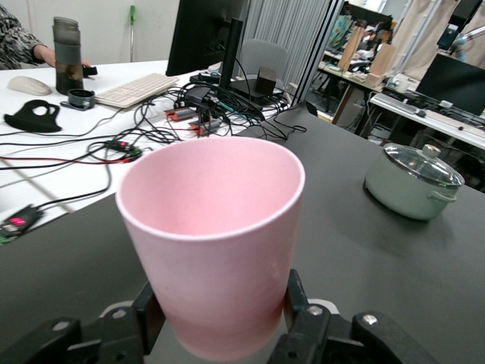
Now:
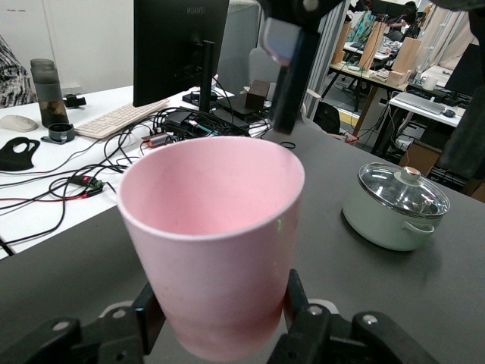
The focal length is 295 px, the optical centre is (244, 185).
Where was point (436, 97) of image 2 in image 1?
[408, 99]
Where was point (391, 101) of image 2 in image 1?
[371, 100]
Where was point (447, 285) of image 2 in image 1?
[461, 248]
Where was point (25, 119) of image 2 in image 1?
[39, 82]
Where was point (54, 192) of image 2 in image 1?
[93, 154]
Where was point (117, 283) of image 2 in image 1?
hidden
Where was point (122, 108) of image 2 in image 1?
[135, 82]
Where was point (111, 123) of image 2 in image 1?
[131, 95]
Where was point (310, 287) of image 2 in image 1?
[358, 246]
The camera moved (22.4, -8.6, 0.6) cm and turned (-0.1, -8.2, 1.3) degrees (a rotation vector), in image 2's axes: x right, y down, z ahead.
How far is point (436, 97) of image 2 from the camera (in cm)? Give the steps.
Same point in image 1: (408, 99)
Lens distortion: small
With the camera's turn undone = (408, 99) rotated by (0.1, 8.2, -1.3) degrees = (466, 85)
Shift in x = 466 - 436 = 30 px
Pixels from centre = 466 - 244 = 222 px
Depth = (focal length * move right - pixels from centre * move ahead) / shift = (295 * 22.4 - 222 * 0.6) / 30 = (6608 - 133.2) / 30 = 6474.8 / 30 = 215.8 cm
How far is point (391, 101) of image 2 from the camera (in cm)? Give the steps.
Same point in image 1: (371, 100)
Lens distortion: small
With the camera's turn undone = (371, 100) rotated by (0.1, 8.2, -1.3) degrees = (423, 89)
Shift in x = 423 - 391 = 32 px
Pixels from centre = 423 - 244 = 179 px
Depth = (focal length * move right - pixels from centre * move ahead) / shift = (295 * 22.4 - 179 * 0.6) / 32 = (6608 - 107.4) / 32 = 6500.6 / 32 = 203.1 cm
